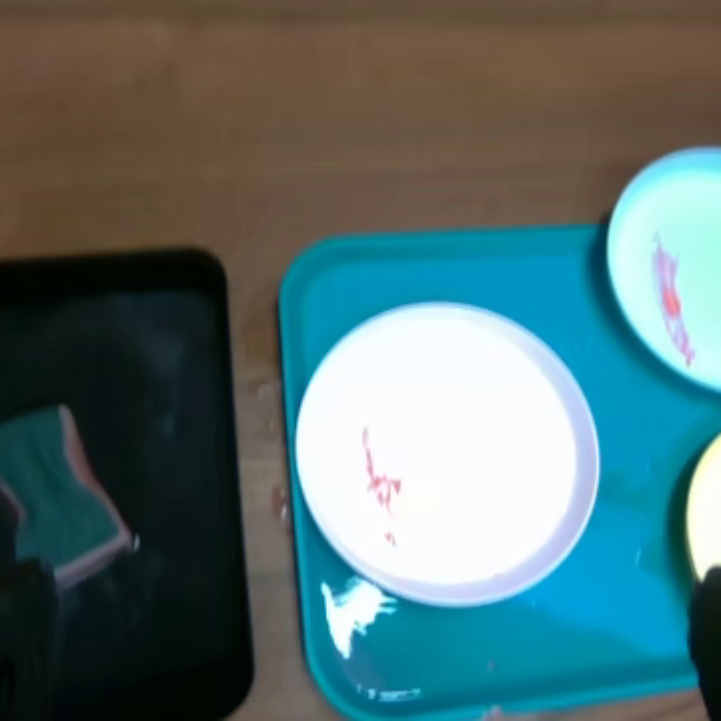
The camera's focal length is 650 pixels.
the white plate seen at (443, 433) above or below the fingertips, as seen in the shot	above
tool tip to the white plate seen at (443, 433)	32.3 cm
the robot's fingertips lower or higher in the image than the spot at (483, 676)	higher
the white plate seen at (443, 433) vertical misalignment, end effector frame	15.1 cm down
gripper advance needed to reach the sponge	22.6 cm
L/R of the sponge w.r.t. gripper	left
